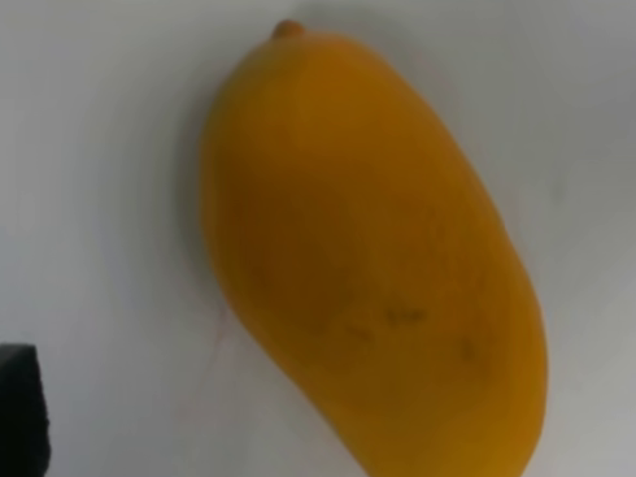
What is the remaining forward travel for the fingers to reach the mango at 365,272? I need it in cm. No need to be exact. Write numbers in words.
five centimetres
